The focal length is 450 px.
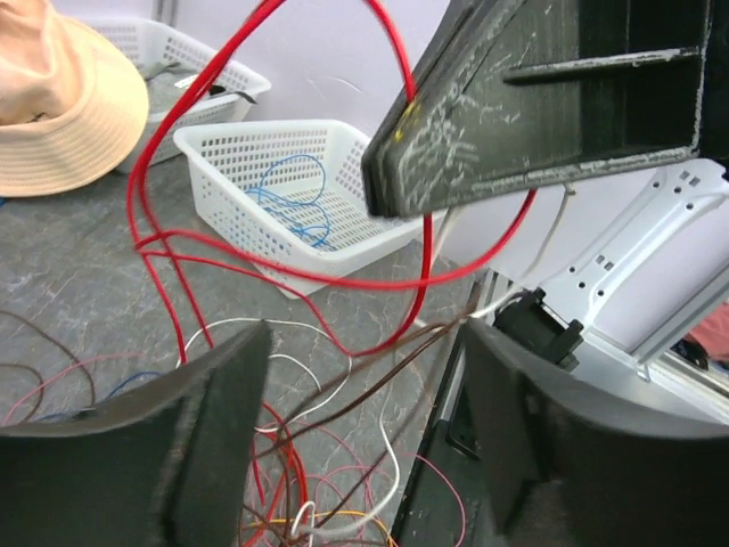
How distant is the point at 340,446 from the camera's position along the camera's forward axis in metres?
0.412

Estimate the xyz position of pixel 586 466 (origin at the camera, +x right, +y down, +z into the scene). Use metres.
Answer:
(0.030, 0.027, 0.063)

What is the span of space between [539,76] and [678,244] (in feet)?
2.319

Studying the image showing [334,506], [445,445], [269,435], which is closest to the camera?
[334,506]

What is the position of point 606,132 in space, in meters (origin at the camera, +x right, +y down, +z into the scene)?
(0.058, -0.035, 0.109)

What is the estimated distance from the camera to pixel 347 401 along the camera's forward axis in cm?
45.5

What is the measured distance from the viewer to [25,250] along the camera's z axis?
436mm

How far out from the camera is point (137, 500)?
64 millimetres

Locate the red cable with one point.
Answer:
(149, 155)

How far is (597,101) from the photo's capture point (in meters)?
0.105

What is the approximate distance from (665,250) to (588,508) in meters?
0.738

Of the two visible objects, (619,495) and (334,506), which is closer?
(619,495)

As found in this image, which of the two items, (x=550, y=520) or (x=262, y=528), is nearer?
(x=550, y=520)

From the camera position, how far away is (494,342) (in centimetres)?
11.8

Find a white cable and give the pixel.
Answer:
[393,456]

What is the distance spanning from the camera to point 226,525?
10.1cm

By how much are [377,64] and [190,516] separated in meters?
0.740

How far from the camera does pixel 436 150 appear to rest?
8.4cm

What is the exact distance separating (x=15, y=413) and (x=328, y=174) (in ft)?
1.856
